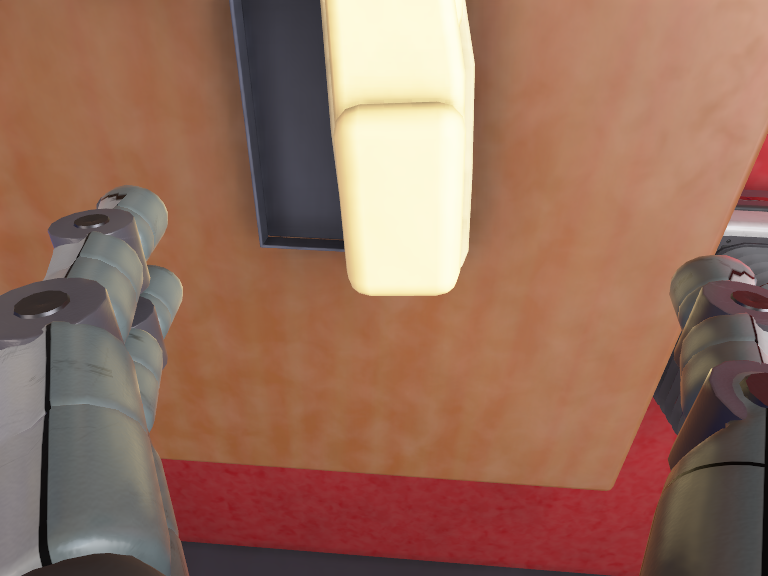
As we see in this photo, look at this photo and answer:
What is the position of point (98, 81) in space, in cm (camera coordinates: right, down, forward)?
(-22.1, -16.0, 36.9)

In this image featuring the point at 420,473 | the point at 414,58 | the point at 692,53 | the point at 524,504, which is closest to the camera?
the point at 414,58

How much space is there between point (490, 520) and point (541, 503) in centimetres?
22.4

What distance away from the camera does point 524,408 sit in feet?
1.703

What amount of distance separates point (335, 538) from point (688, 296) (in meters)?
2.270

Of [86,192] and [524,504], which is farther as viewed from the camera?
[524,504]

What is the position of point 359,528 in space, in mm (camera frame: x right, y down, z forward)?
(-105, 1026, 2030)

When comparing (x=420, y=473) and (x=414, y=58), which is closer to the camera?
(x=414, y=58)

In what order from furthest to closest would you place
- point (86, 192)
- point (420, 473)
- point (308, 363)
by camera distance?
point (420, 473) → point (308, 363) → point (86, 192)

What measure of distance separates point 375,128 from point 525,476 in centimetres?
47.7

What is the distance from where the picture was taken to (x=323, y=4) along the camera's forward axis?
11.36 inches

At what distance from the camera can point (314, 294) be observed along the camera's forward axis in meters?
0.459

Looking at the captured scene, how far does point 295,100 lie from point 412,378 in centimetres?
29.6

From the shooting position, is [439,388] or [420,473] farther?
[420,473]

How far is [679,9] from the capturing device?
320 millimetres

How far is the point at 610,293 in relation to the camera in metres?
0.437

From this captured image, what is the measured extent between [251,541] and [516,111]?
7.526ft

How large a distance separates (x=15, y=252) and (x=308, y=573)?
205.2 centimetres

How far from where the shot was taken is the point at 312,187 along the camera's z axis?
1.308 feet

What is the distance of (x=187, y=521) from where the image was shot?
6.853 feet

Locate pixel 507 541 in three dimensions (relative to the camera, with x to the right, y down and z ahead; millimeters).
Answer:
(521, 1069, 2008)

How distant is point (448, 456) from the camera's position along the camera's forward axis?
0.568m

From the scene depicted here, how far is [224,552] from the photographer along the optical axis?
2135 mm
